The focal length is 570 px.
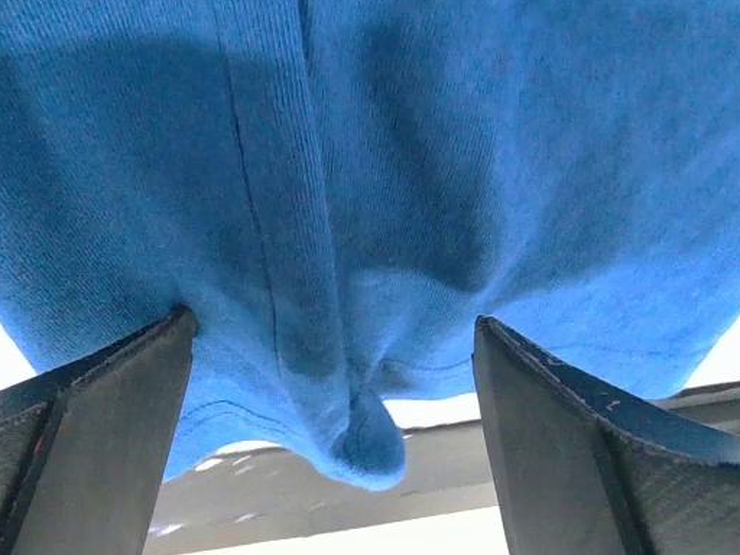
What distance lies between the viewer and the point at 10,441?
7.2cm

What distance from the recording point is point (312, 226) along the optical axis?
0.122 metres

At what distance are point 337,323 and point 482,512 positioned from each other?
248mm

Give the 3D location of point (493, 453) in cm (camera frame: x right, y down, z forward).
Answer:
(2.8, 4.0, 13.1)

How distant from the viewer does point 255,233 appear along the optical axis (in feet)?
0.402

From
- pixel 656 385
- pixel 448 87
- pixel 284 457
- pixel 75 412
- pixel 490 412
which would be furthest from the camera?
pixel 284 457

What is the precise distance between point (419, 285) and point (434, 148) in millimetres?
37

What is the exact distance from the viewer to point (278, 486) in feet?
0.829

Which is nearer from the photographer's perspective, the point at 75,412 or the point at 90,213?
the point at 75,412

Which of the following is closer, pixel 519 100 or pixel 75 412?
pixel 75 412

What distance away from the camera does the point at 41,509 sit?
0.079m

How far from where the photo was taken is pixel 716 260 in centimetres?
16.4

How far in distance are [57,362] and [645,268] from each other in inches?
6.13

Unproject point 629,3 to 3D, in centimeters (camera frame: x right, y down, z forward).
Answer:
(5.0, -5.3, 10.9)

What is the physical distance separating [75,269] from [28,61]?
44 millimetres

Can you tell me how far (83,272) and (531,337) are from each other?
0.414 feet

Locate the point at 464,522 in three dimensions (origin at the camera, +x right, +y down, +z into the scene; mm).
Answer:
(58, 150, 351)

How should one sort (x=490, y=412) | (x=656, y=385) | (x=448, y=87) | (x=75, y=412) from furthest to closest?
(x=656, y=385)
(x=490, y=412)
(x=448, y=87)
(x=75, y=412)

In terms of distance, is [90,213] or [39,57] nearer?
[39,57]

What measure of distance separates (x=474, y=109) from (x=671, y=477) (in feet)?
0.263

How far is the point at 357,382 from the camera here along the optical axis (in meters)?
0.163

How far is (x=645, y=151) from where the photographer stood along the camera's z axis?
0.135 meters

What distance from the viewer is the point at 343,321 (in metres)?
0.145
